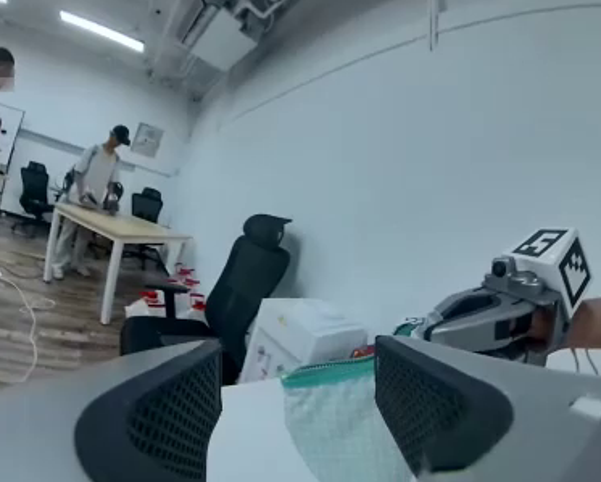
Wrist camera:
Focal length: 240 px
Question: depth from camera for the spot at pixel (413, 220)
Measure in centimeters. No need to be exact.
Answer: 85 cm

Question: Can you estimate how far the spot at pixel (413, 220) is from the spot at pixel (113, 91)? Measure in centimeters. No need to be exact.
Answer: 492 cm

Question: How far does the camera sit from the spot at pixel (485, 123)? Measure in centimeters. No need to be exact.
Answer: 67 cm

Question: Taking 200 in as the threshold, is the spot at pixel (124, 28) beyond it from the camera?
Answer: no

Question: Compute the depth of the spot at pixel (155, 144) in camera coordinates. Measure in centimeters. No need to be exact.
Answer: 383 cm

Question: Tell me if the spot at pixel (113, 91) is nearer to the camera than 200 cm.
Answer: no

